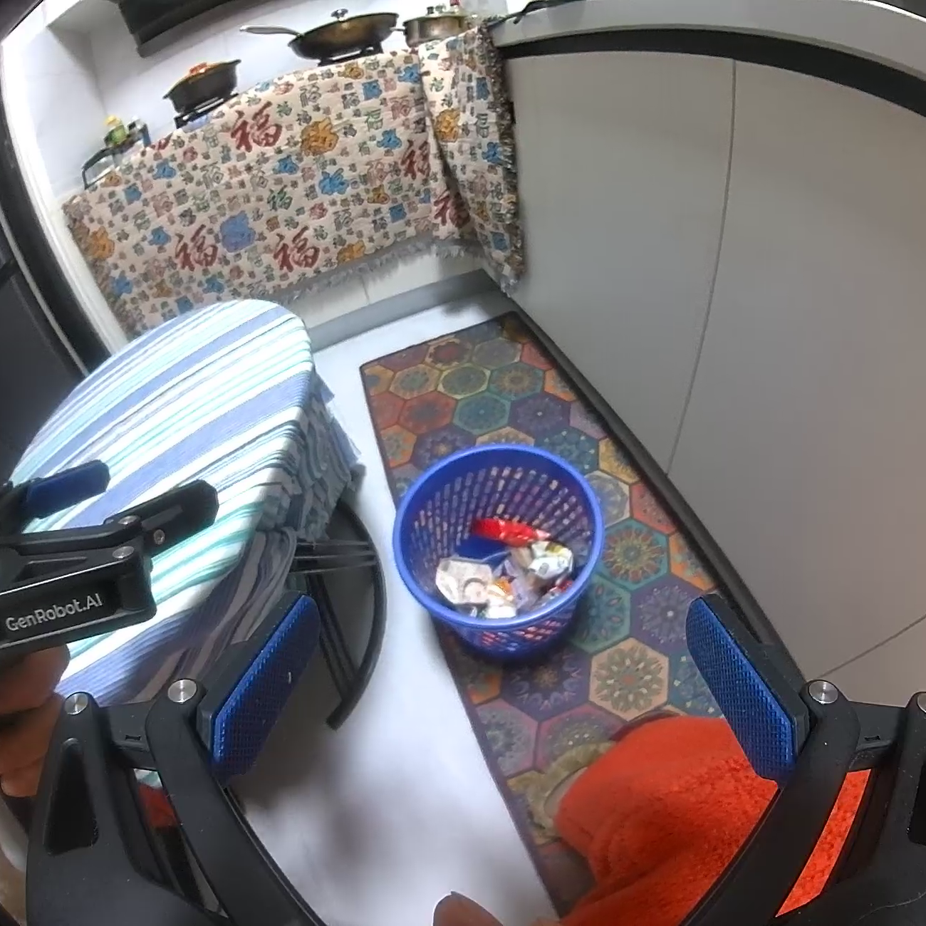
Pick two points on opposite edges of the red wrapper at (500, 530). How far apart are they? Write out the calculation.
Real size ≈ 11.3 cm
Opposite edges: (471, 525), (545, 539)
Size in pixels = √((545 − 471)² + (539 − 525)²) = 75 px
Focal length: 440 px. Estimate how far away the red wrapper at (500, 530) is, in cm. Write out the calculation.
Depth = focal length × real size ÷ size in pixels = 440 × 11.3 ÷ 75 = 66.3 cm
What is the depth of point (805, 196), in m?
0.271
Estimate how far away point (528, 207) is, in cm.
79.0
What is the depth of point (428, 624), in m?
0.701
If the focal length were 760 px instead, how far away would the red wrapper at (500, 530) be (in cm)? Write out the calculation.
Depth = focal length × real size ÷ size in pixels = 760 × 11.3 ÷ 75 = 114.5 cm
